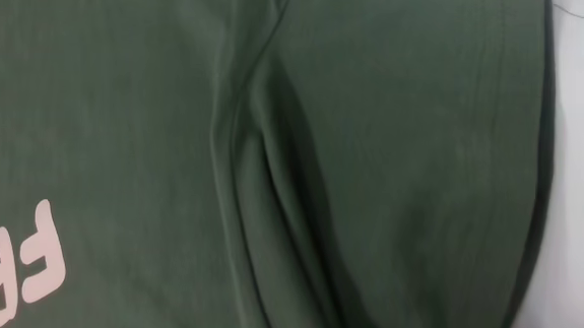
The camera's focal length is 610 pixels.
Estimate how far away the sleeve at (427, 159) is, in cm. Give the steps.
Physical size ~ 10.0 cm
Edges: (264, 155), (549, 163)
Size in the image = sqrt((549 - 264)**2 + (163 - 155)**2) = 285 px
Depth = focal length * physical size / size in the image = 610 * 10.0 / 285 = 21.4 cm
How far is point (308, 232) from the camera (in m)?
0.23
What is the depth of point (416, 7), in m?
0.22
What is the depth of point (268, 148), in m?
0.24
